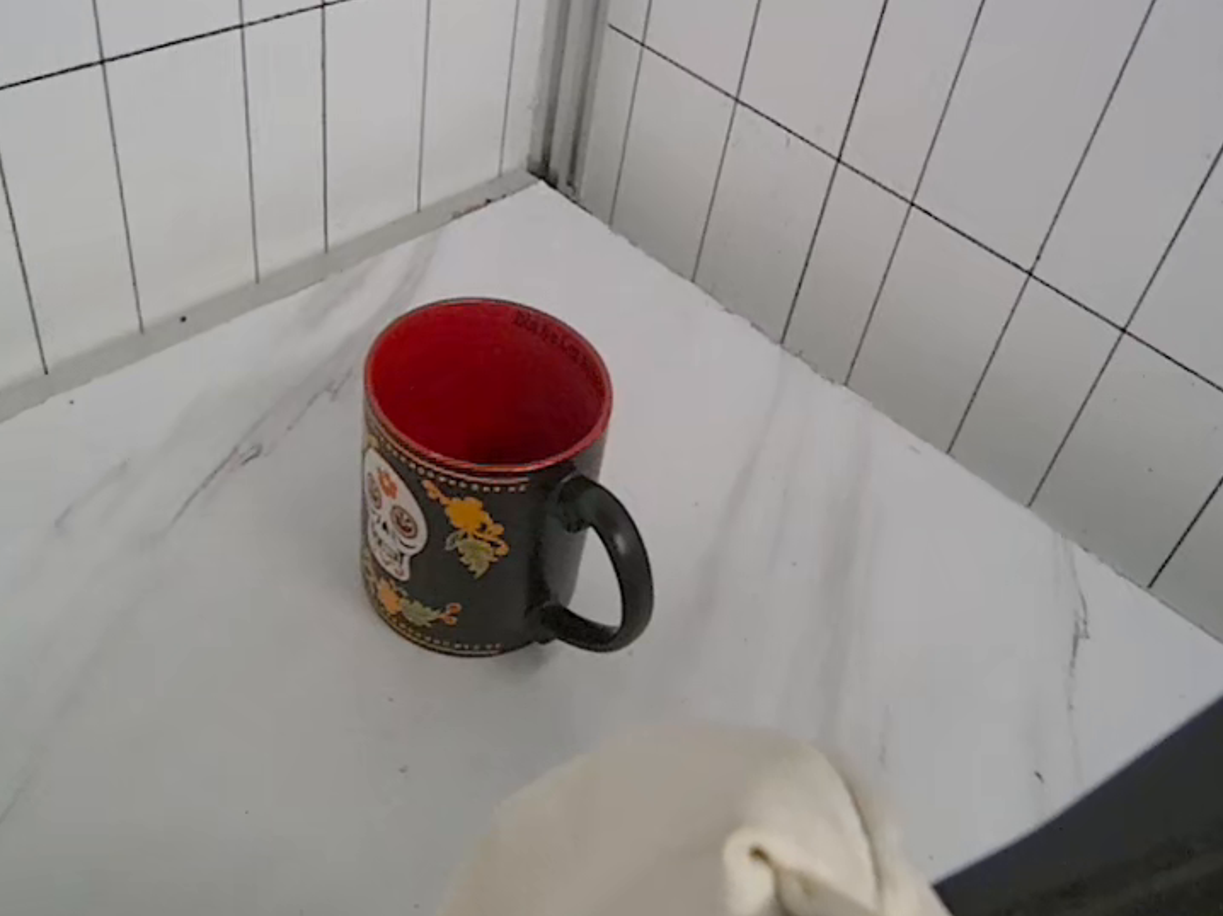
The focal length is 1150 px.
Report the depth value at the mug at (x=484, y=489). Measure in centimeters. ~43.0 cm.
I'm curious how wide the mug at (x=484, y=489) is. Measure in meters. ~0.091 m.
